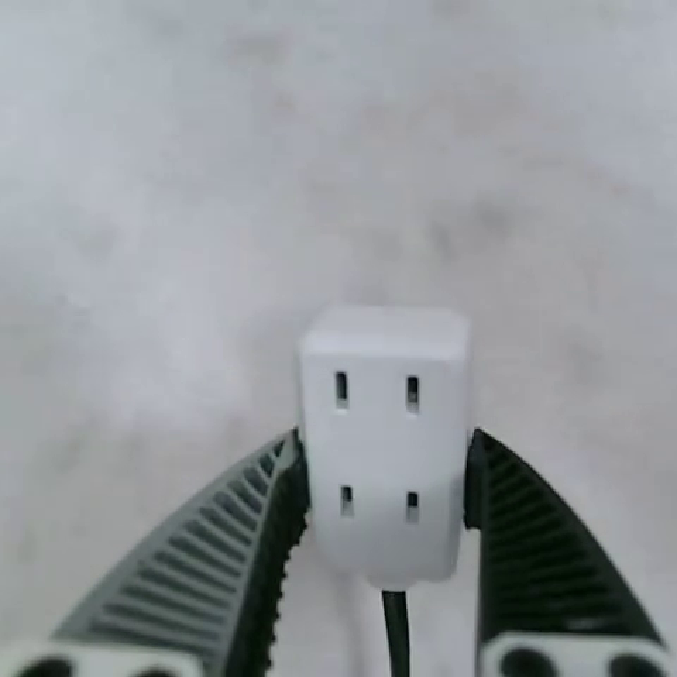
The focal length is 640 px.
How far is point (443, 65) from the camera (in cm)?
10.8
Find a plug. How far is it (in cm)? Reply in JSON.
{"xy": [384, 373], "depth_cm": 10.4}
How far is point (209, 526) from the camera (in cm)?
9.9
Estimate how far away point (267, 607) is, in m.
0.09
